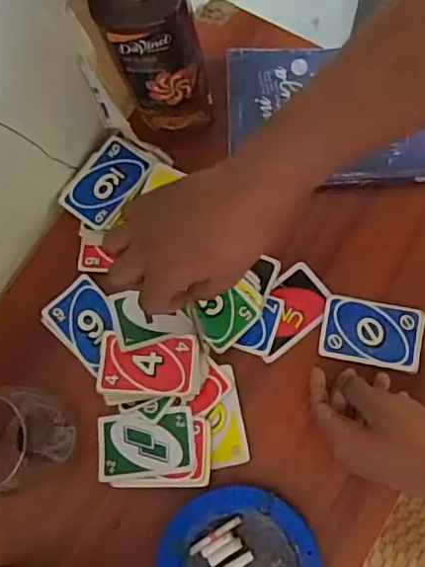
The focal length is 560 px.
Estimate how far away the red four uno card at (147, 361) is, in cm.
49.6
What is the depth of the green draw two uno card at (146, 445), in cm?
48.6
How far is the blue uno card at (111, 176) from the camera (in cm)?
53.2
